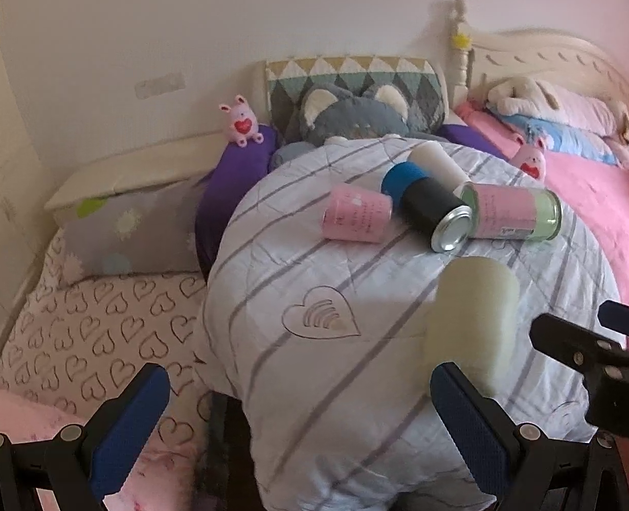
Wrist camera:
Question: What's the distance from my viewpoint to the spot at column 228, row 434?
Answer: approx. 79.2 cm

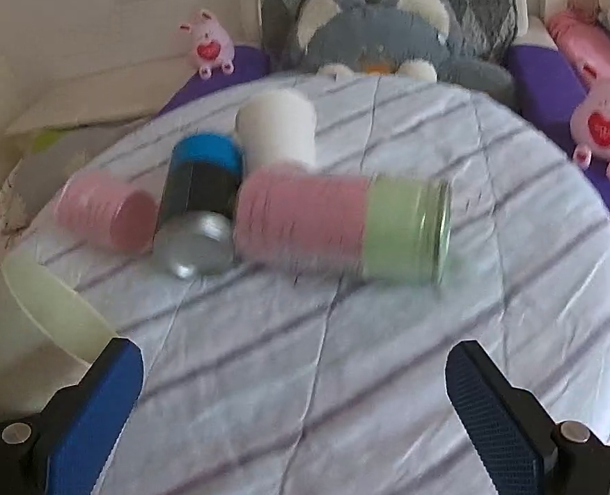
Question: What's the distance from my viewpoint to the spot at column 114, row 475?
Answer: approx. 20.8 cm

